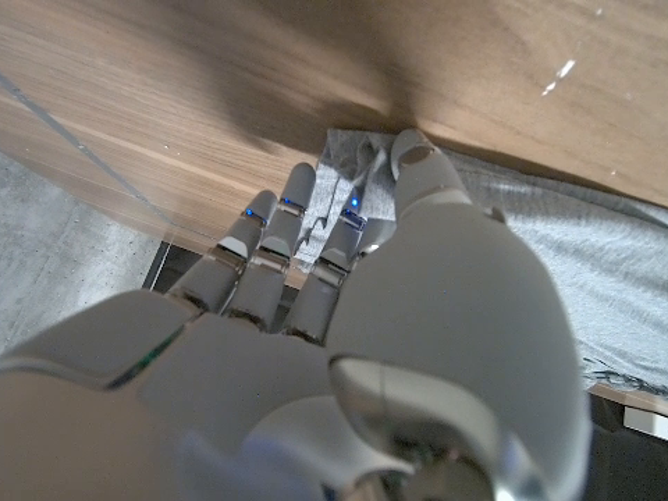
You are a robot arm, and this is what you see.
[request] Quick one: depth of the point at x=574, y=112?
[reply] The point at x=574, y=112 has a depth from the camera of 108 millimeters.
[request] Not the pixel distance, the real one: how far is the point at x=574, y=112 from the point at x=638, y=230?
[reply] A string stretched from the point at x=574, y=112 to the point at x=638, y=230 would measure 67 millimeters.
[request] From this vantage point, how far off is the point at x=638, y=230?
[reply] Relative to the camera, the point at x=638, y=230 sits at a depth of 138 millimeters.
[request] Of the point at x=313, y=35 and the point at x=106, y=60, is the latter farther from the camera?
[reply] yes
